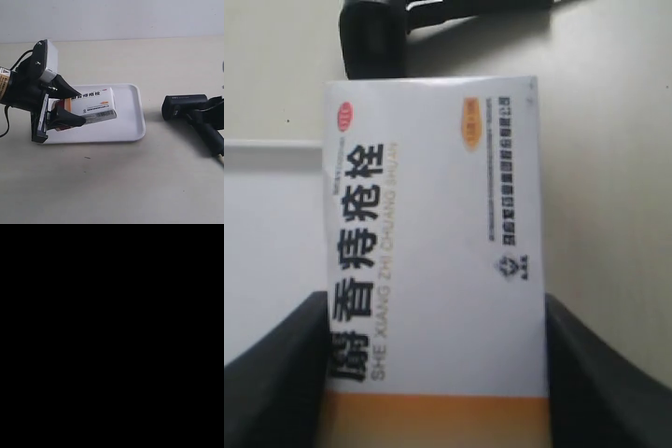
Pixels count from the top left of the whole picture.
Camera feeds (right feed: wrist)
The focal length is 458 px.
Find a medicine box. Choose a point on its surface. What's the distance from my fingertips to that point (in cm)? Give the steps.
Where the fingertips would meet: pixel (438, 326), depth ≈ 12.0 cm
Medicine box: pixel (432, 234), depth ≈ 11.1 cm
Ahead = object depth - fingertip depth = 11.1 - 12.0 = -0.9 cm
Right of the fingertips ≈ -0.2 cm
Down from the fingertips ≈ -2.4 cm
Distance = √(ahead² + right² + down²) = √((-0.9)² + (-0.2)² + (-2.4)²) = 2.6 cm
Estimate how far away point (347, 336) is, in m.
0.106
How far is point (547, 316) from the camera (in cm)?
10.3
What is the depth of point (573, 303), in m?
0.225
